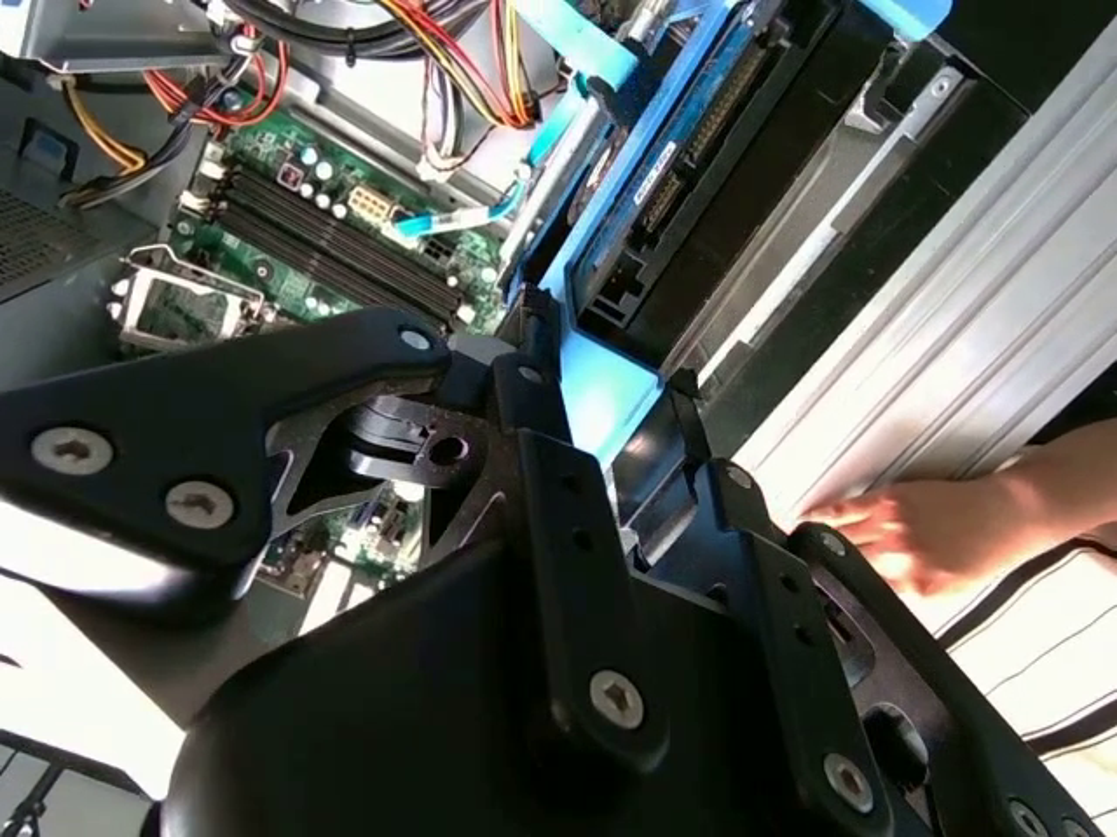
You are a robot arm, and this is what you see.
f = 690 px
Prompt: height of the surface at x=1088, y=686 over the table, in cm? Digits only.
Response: 4.4

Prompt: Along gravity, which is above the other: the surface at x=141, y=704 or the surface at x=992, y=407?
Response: surface at x=141, y=704

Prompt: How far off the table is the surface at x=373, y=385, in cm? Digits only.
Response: 28.8

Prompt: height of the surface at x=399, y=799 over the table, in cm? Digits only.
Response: 34.4

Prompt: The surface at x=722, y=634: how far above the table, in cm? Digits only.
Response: 31.2

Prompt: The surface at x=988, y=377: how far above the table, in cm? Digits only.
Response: 0.0

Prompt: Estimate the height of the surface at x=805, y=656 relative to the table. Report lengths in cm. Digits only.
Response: 31.8

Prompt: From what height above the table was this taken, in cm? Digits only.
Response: 37.6

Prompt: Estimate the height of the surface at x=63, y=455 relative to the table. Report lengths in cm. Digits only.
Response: 32.1

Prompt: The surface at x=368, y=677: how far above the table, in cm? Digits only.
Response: 33.4

